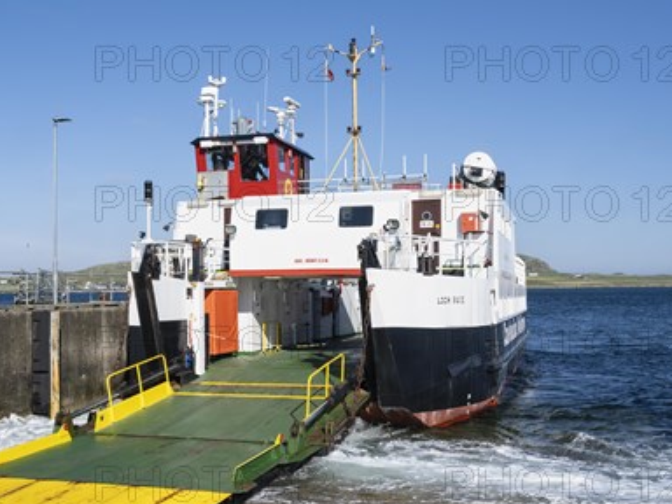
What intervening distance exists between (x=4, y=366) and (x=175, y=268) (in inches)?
161

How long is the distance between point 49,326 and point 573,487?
36.2 feet

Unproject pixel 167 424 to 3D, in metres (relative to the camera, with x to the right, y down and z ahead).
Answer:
(-2.64, 2.69, 12.50)

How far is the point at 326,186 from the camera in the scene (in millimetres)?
19114

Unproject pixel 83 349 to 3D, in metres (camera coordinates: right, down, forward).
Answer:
(-5.94, 2.29, 18.65)

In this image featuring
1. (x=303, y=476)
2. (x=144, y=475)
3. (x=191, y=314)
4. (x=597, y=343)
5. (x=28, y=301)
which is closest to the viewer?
(x=144, y=475)

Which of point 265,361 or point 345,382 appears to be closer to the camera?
point 345,382

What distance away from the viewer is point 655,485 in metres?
13.0

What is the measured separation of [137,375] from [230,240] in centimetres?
448

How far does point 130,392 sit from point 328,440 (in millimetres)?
3835

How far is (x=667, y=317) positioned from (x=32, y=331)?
73467 mm

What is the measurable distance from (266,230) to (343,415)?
18.4 ft

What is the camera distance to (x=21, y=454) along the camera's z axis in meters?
11.0

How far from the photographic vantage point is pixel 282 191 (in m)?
19.9

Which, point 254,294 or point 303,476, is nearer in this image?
point 303,476

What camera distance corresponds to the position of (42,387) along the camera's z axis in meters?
17.2

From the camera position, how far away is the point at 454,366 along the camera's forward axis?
51.6ft

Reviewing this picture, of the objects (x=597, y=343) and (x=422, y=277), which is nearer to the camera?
(x=422, y=277)

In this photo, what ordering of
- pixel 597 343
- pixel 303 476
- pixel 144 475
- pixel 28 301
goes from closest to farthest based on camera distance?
pixel 144 475 < pixel 303 476 < pixel 28 301 < pixel 597 343

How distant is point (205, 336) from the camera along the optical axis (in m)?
16.5

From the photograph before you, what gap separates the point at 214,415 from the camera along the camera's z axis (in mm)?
12895

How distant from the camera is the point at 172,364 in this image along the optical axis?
50.2 ft

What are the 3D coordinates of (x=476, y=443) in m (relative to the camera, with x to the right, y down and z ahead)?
(2.63, 3.61, 15.57)
